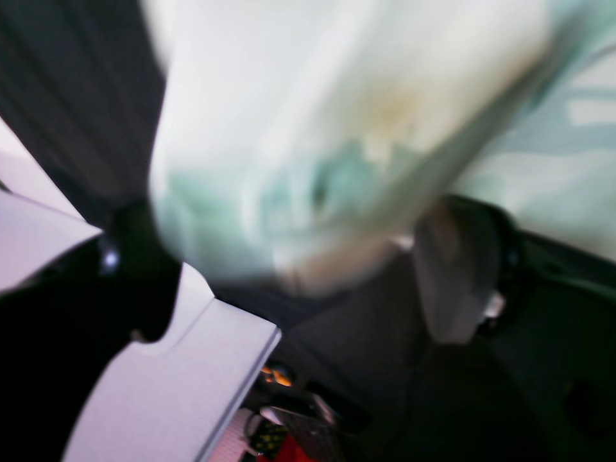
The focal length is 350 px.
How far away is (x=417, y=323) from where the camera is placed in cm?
25.1

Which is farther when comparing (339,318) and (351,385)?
(351,385)

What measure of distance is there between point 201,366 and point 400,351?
230 millimetres

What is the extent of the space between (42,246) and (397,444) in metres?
0.613

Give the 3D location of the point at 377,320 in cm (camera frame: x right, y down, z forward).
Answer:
(5.5, 7.1, 27.6)

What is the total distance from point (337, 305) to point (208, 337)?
20.5cm

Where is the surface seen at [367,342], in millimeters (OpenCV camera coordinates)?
(54, 101, 317)

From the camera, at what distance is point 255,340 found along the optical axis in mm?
411

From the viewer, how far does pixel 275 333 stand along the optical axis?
0.416 metres

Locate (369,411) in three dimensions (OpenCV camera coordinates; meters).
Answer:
(0.085, 0.251, 0.480)

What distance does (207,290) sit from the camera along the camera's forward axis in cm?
46.1

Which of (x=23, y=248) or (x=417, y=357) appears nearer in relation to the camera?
(x=417, y=357)

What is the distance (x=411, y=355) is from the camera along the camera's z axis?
29.3cm

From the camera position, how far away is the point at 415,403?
369 millimetres

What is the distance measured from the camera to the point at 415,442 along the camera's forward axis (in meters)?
0.474

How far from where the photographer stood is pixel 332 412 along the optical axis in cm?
53.8

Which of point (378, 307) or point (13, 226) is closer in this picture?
point (378, 307)

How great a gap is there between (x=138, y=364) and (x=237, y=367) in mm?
118

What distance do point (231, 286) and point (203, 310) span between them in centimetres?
8.0

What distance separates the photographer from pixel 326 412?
1.788 feet

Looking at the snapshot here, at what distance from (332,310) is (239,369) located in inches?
6.14
